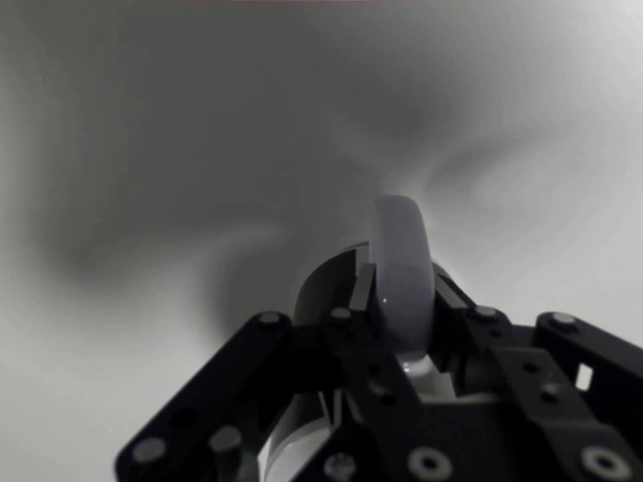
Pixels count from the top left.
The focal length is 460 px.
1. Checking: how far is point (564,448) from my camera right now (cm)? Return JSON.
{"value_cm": 7.8}
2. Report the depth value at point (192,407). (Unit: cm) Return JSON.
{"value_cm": 9.2}
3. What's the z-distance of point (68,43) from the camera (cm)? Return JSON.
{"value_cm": 19.3}
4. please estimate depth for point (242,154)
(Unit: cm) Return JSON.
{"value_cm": 21.1}
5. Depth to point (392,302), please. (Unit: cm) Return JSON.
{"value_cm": 13.8}
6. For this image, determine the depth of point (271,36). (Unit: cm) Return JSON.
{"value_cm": 18.4}
